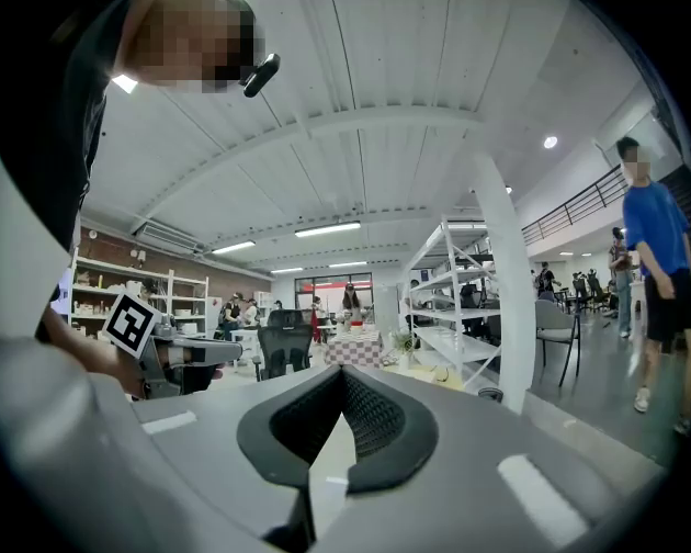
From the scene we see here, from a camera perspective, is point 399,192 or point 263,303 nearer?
point 399,192

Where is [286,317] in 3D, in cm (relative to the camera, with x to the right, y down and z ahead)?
(-51.6, 36.1, 138.2)

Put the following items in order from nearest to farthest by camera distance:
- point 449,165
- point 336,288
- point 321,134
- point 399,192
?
1. point 321,134
2. point 449,165
3. point 399,192
4. point 336,288

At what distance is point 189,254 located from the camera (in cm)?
327.2

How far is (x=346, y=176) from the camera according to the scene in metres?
2.060

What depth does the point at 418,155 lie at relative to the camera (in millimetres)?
1690

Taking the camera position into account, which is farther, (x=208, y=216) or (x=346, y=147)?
(x=208, y=216)

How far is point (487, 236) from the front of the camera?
5.101 feet

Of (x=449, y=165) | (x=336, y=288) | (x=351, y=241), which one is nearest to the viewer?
(x=449, y=165)

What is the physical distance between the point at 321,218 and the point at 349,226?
71.7 cm

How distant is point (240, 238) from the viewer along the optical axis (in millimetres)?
3454

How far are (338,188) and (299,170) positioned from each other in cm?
63.4

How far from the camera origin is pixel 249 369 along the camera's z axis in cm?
265.0

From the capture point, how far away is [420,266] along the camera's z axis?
2950 mm

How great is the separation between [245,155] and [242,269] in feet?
13.781

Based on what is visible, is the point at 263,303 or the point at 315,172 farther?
the point at 263,303

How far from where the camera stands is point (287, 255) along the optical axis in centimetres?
498.1

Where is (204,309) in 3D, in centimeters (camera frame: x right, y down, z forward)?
(-346.1, 79.7, 327.8)

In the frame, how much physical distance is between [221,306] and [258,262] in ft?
5.861

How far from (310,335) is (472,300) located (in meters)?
2.702

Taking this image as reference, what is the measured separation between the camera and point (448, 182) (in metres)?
2.003

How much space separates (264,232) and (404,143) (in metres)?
3.060

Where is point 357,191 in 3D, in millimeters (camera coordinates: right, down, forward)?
(180, -1316, 2407)
